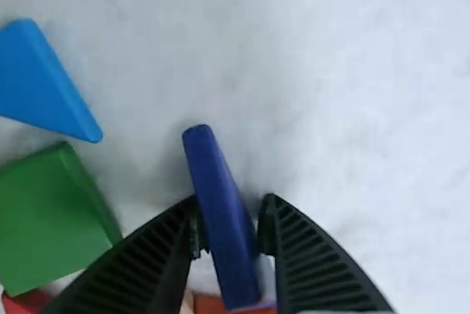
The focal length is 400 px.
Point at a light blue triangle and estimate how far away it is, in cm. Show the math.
Position in the image: (17, 81)
Edges: (12, 119), (39, 27)
Size in pixels = sqrt((39 - 12)^2 + (119 - 27)^2) = 96 px
Real size ≈ 2.3 cm
Distance = focal length * real size / size in pixels = 400 * 2.3 / 96 = 9.6 cm
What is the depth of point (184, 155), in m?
0.12
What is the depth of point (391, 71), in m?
0.11
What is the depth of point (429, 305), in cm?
13.8
